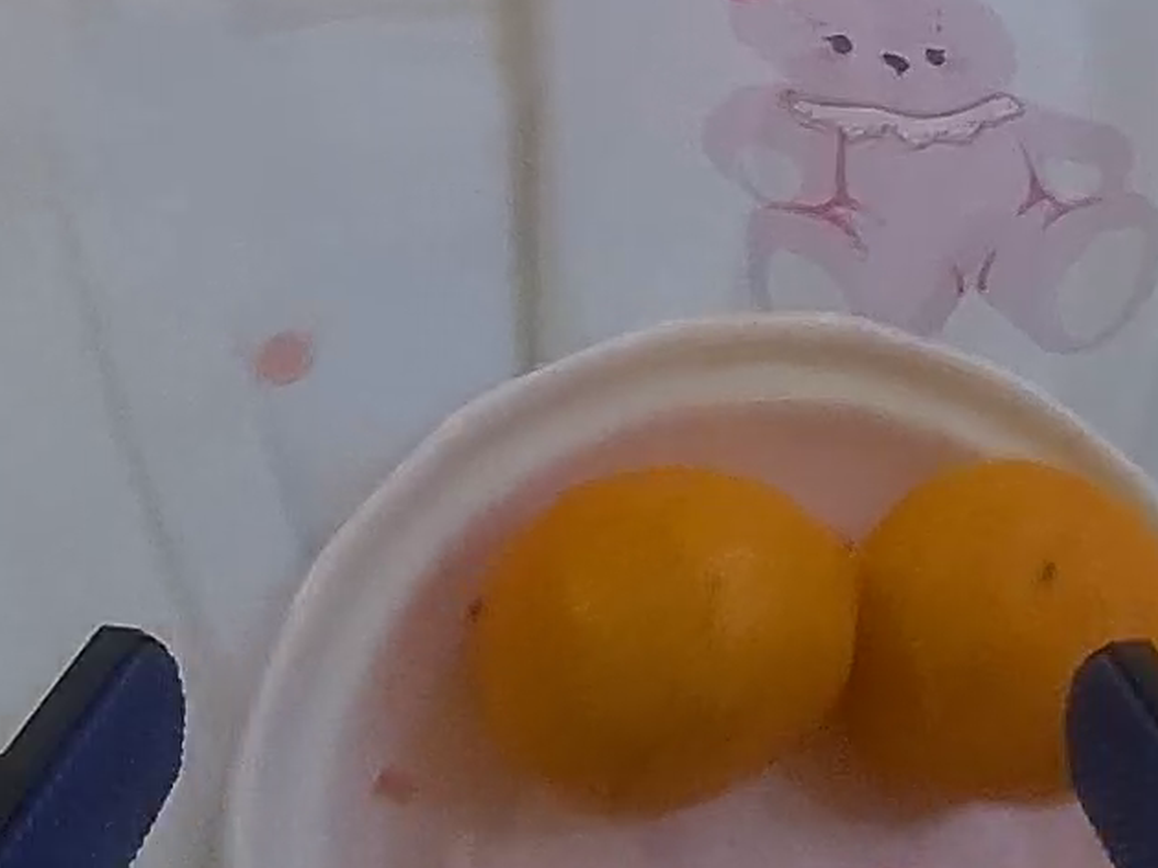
Question: If you index the photo as a matrix with rows counted from the top, does the pink rabbit sit in a later row than the orange at 660,633?
Answer: No.

Question: From the camera's view, a person staring at the pink rabbit hears 'look at the orange at 660,633'. Which way do they turn, left or right?
Answer: Left.

Question: In a depth visualization where nearer surfaces are drawn brighter, which would appear darker, the pink rabbit or the orange at 660,633?
Answer: The pink rabbit.

Question: Claim one: the orange at 660,633 sits left of the pink rabbit. Claim two: the orange at 660,633 sits right of the pink rabbit. Which claim is true, the first claim or the second claim?
Answer: The first claim.

Question: Suppose a depth-based mist overlay is applied to the picture. Which of the pink rabbit or the orange at 660,633 would be hidden less by the mist?
Answer: The orange.

Question: Looking from the bottom of the picture upward, is the pink rabbit seen later than the orange at 660,633?
Answer: Yes.

